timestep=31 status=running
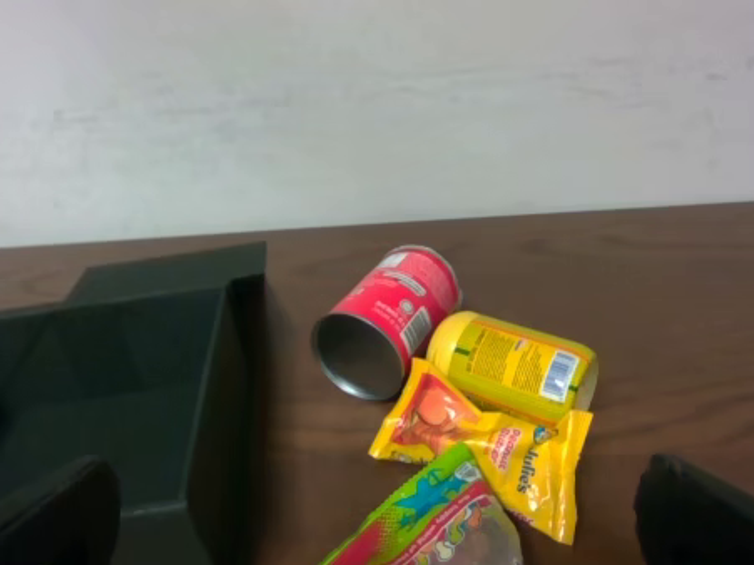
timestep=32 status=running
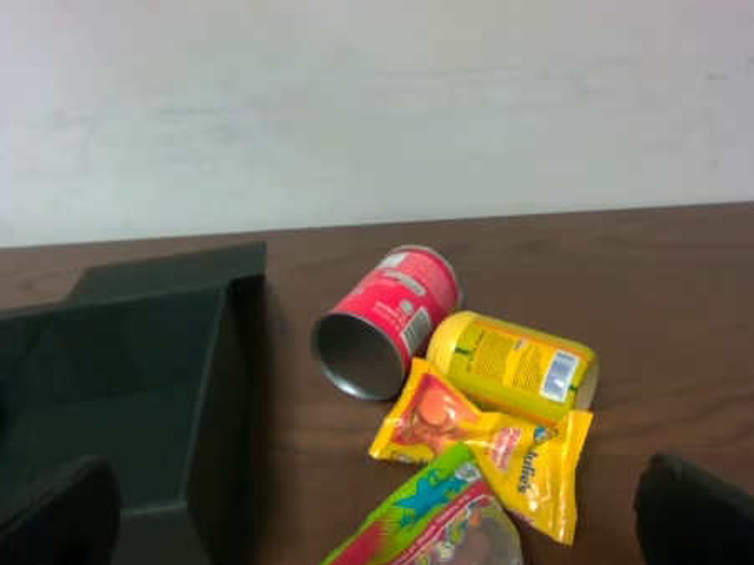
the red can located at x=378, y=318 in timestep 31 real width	6.0 centimeters
